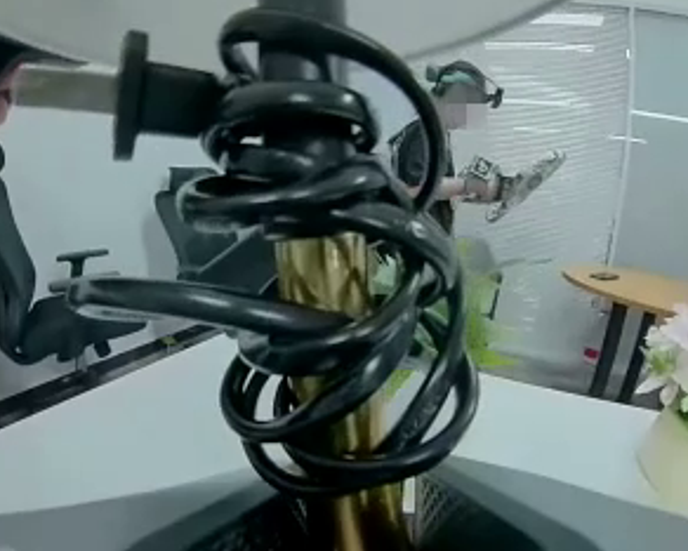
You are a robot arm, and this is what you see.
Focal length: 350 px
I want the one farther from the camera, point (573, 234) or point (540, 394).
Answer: point (573, 234)
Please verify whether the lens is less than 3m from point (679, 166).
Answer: yep
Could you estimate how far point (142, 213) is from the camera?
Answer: ~1.80m
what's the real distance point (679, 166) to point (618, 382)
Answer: ~1.30m
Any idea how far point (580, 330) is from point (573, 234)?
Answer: ~0.60m
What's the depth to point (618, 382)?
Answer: ~1.64m
